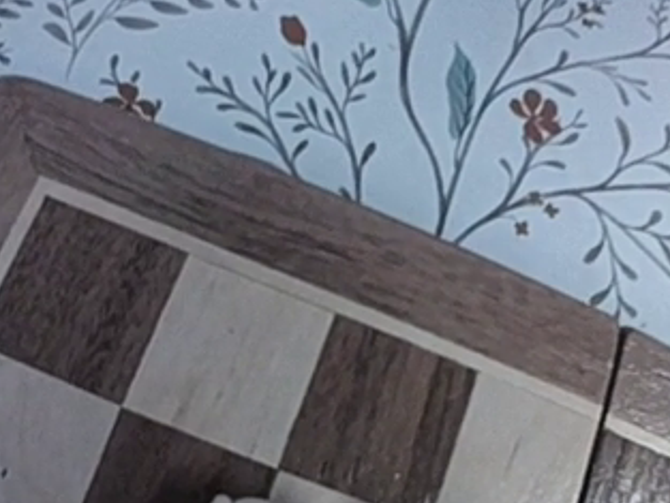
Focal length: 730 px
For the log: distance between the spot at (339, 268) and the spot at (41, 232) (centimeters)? 6 centimeters
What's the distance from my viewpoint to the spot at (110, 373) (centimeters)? 12 centimeters
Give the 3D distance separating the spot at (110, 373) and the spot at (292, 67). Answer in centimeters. 9 centimeters
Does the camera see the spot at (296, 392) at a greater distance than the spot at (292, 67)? Nope
